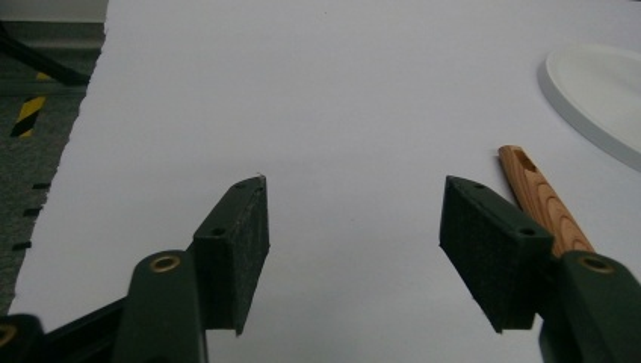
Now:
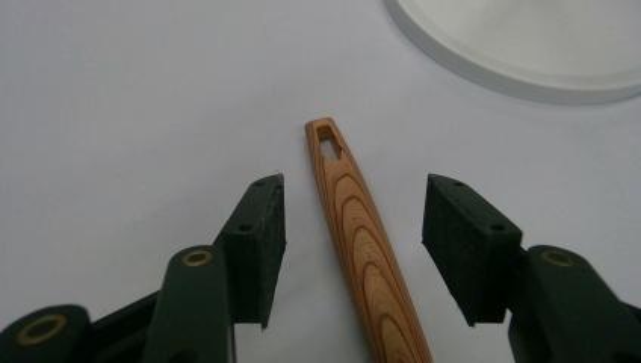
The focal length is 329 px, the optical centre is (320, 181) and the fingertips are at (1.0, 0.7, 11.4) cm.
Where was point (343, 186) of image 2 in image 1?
[544, 189]
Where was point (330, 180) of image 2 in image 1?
[532, 183]
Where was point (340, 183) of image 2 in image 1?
[541, 187]
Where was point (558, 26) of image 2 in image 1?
out of view
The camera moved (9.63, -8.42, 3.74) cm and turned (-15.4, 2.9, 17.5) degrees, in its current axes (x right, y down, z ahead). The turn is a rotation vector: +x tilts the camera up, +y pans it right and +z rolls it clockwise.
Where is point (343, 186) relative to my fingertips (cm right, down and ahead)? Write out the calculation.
Same point in image 1: (544, 189)
Lens distortion: small
With the camera's turn undone = (544, 189) rotated by (15.4, -2.9, -17.5) degrees = (511, 33)
Parallax in x = 511 − 343 = 168 px
Pixels from centre = 511 − 320 = 191 px
Depth = (focal length × move right − pixels from centre × move ahead) ÷ parallax = (329 × 9.63 − 191 × 3.74) ÷ 168 = (3168.27 − 714.34) ÷ 168 = 2453.93 ÷ 168 = 14.6 cm
Right of the camera = (x − centre x) × depth ÷ focal length = (343 − 320) × 14.6 ÷ 329 = 1.0 cm
Down from the camera = (y − centre y) × depth ÷ focal length = (186 − 181) × 14.6 ÷ 329 = 0.2 cm
From the fingertips = (right, down, depth) − fingertips = (1.0, 0.2, 14.6) − (1.0, 0.7, 11.4) = (0.0, -0.5, 3.2) cm
Would the fingertips close on that exact spot? no
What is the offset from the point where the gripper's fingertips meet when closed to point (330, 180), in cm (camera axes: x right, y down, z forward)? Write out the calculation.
Same point in image 1: (532, 183)
Lens distortion: small
With the camera's turn undone = (532, 183) rotated by (15.4, -2.9, -17.5) degrees = (498, 31)
Parallax in x = 498 − 330 = 168 px
Pixels from centre = 498 − 320 = 178 px
Depth = (focal length × move right − pixels from centre × move ahead) ÷ parallax = (329 × 9.63 − 178 × 3.74) ÷ 168 = (3168.27 − 665.72) ÷ 168 = 2502.55 ÷ 168 = 14.9 cm
Right of the camera = (x − centre x) × depth ÷ focal length = (330 − 320) × 14.9 ÷ 329 = 0.5 cm
Down from the camera = (y − centre y) × depth ÷ focal length = (180 − 181) × 14.9 ÷ 329 = 0.0 cm
From the fingertips = (right, down, depth) − fingertips = (0.5, 0.0, 14.9) − (1.0, 0.7, 11.4) = (-0.5, -0.7, 3.5) cm
Would the fingertips close on that exact spot? no
